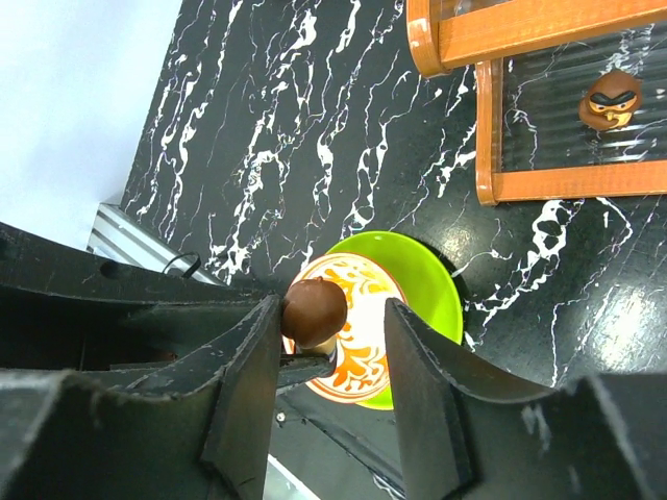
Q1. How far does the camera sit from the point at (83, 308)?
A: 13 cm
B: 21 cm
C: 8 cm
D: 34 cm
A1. A

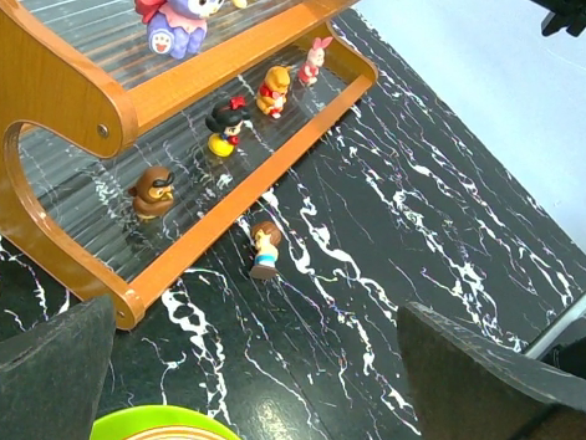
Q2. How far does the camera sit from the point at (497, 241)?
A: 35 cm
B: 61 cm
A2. B

